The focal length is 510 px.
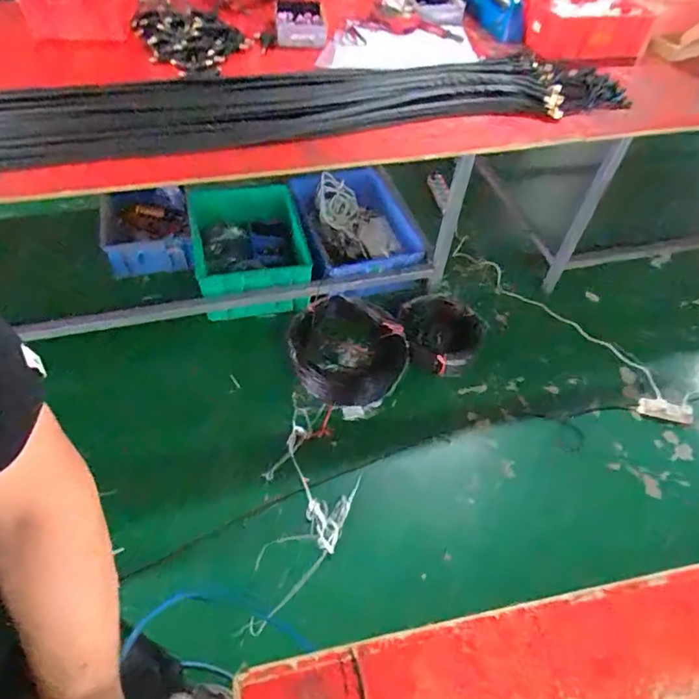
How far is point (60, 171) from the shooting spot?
1356 millimetres

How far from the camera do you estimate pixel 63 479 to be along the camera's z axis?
0.410 meters

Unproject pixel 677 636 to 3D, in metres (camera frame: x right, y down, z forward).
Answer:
(0.420, 0.367, 0.649)

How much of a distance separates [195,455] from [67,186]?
33.89 inches

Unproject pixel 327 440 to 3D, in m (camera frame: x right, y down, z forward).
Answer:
(-0.071, 0.298, 1.667)

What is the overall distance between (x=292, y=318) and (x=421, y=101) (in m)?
0.882

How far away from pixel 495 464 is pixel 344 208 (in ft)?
4.037

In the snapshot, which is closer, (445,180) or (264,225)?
(264,225)

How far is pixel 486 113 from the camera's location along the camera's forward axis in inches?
58.85

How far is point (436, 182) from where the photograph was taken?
8.244 feet

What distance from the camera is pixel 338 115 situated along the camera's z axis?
4.854ft

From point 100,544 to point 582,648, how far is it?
22.74 inches

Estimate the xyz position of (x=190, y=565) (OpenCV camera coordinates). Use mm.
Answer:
(-437, 592, 1392)

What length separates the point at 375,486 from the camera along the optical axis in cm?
161.3

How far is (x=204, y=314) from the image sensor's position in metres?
1.872

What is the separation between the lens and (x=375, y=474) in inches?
64.24

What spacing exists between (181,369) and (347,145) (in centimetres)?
93.6

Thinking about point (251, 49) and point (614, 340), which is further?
point (614, 340)

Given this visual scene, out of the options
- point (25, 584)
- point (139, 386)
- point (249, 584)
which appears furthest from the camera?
point (139, 386)

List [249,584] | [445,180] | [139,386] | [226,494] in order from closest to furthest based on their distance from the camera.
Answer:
1. [249,584]
2. [226,494]
3. [139,386]
4. [445,180]

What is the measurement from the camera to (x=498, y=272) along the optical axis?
82.86 inches

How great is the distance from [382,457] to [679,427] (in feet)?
3.167

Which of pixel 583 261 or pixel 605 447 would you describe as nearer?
pixel 605 447
